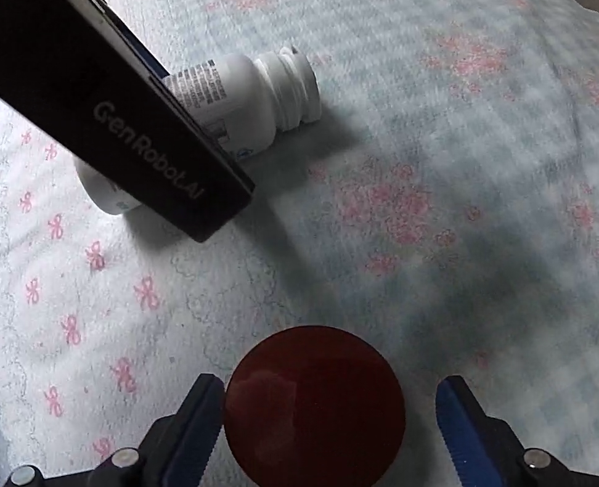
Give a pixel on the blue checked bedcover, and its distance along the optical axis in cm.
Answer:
[543, 174], 14.4 cm

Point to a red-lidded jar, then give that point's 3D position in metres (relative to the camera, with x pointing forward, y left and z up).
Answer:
(315, 414), at (0.091, -0.004, -0.044)

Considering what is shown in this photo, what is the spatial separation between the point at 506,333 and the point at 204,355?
11.8 centimetres

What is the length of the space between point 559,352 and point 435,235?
0.069m

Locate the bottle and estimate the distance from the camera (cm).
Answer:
(260, 94), 14.2 cm

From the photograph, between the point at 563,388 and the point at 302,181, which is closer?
the point at 563,388

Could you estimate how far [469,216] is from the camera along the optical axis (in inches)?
5.65

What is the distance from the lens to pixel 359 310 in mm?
139

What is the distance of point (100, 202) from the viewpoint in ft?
0.474

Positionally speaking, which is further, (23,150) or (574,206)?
(23,150)

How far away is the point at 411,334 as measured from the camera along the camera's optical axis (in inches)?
5.16

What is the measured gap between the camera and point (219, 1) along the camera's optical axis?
23.1 cm

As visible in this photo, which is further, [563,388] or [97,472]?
[563,388]

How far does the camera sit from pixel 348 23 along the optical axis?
199 millimetres

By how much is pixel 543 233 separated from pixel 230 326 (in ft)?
0.443

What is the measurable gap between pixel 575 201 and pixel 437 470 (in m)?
0.129

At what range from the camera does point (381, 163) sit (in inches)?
6.32

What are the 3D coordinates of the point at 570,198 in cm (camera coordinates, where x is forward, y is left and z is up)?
(13.8, -12.0, 2.4)

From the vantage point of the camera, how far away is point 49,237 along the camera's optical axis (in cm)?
17.7

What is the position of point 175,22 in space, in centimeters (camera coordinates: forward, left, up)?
(22.9, 9.1, 16.1)
